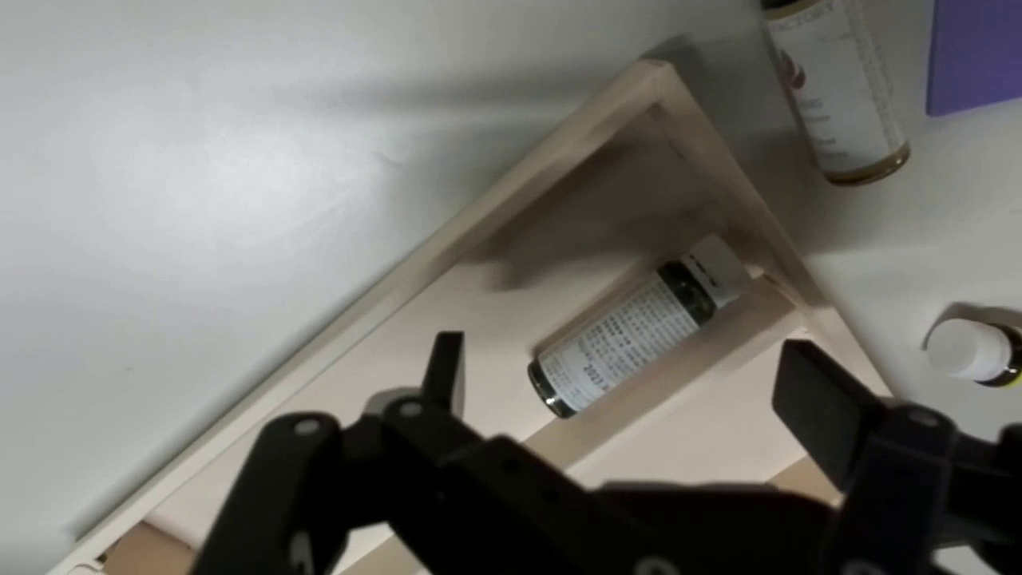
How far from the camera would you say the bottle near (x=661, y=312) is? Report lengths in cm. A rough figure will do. 19 centimeters
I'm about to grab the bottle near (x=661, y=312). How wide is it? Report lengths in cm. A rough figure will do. 2 centimeters
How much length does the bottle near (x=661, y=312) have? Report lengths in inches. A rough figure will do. 3 inches
